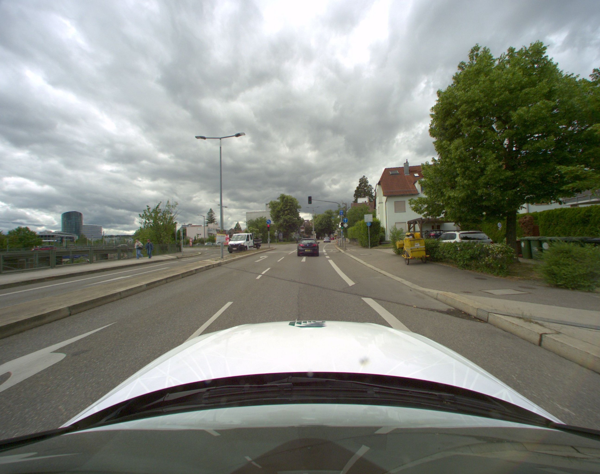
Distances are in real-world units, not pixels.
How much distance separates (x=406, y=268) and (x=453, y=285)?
11.4 ft

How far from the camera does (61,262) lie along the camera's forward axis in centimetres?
1352

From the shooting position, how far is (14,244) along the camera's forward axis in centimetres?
6126

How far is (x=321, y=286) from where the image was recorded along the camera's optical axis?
22.6 ft

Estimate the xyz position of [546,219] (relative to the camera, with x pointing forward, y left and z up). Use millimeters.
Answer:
(15467, -16711, 1079)

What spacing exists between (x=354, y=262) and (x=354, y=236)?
18779 mm

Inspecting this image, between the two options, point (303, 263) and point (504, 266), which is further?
point (303, 263)

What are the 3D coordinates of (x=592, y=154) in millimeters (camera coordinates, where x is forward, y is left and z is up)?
(7300, -9364, 2618)

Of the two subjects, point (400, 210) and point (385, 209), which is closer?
point (400, 210)

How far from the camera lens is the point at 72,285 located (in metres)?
8.65

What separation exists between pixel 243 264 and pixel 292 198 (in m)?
56.2

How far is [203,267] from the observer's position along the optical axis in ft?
34.6

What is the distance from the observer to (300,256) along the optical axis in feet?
56.8

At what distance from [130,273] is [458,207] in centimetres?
1509

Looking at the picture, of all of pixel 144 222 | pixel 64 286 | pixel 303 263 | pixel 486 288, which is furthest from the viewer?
pixel 144 222

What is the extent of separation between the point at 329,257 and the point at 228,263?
23.1 feet

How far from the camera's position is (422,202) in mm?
9557

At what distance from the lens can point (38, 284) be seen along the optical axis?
9427 mm

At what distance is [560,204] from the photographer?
7056 millimetres

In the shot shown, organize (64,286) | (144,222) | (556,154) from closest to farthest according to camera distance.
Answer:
(556,154) < (64,286) < (144,222)

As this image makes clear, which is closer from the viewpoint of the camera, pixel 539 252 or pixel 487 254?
pixel 539 252

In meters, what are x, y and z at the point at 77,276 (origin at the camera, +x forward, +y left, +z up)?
(11.28, 11.38, -2.04)

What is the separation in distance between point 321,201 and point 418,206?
1940 centimetres
